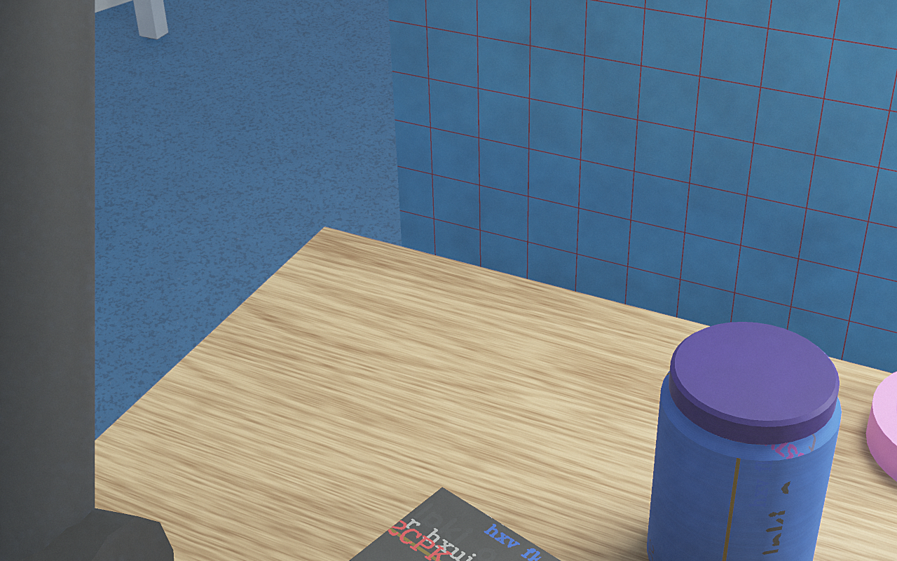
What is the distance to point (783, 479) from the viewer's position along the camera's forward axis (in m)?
0.602

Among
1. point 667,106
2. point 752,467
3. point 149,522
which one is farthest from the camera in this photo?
point 667,106

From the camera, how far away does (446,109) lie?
3.447 feet

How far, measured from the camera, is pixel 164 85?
2974 mm

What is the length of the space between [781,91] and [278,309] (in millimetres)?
393

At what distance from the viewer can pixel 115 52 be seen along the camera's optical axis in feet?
10.298

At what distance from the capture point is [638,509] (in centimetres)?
72.9

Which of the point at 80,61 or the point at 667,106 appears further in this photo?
the point at 667,106

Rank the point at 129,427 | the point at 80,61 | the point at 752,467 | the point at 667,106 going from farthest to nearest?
1. the point at 667,106
2. the point at 129,427
3. the point at 752,467
4. the point at 80,61

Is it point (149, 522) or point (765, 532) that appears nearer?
point (149, 522)

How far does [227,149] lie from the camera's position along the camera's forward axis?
8.881 ft

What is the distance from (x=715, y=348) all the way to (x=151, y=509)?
34.1cm

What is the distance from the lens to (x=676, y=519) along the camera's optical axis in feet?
2.105

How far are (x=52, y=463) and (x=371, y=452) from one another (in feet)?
1.144

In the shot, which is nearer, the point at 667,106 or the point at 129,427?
the point at 129,427

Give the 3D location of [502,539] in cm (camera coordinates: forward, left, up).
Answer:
(61.5, -2.6, -12.6)

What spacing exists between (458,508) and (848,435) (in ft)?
0.923

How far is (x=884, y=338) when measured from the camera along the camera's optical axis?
97.5cm

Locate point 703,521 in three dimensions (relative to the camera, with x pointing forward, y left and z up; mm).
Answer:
(627, -127, -120)

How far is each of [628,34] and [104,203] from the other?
179.9 cm

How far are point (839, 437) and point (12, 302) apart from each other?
0.533 m

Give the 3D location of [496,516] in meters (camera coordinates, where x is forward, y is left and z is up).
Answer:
(0.727, -0.028, -0.136)

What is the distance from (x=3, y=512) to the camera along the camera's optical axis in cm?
43.2
